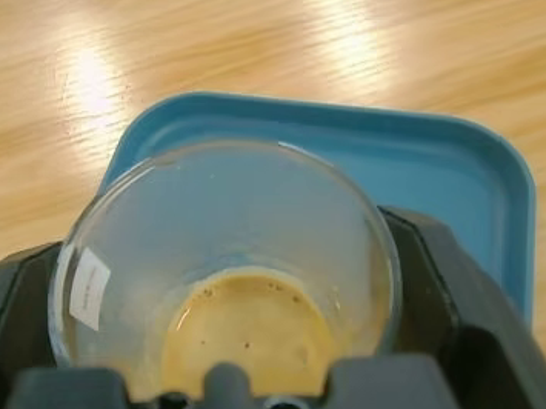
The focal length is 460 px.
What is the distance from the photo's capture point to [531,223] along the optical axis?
6.97 inches

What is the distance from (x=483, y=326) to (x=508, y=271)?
0.352 feet

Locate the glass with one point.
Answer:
[228,262]

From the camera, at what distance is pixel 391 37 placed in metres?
0.24

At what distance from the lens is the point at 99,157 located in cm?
21.4

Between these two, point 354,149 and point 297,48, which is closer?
point 354,149

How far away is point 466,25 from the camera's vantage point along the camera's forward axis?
0.794 feet

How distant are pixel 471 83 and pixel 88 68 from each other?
18.6 centimetres

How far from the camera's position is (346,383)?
0.183ft

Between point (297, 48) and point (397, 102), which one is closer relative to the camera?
point (397, 102)

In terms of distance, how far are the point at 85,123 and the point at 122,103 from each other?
0.02m

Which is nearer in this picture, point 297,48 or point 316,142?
point 316,142

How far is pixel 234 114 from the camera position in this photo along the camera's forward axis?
8.66 inches

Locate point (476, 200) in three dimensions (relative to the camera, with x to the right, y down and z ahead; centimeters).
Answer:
(7.8, -0.1, 19.2)

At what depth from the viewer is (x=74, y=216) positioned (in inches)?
7.76

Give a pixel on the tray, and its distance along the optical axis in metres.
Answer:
(452, 168), 0.200 metres

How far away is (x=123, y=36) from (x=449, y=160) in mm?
178

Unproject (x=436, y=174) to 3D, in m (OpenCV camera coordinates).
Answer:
(0.065, -0.011, 0.199)

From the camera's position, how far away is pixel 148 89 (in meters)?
0.23
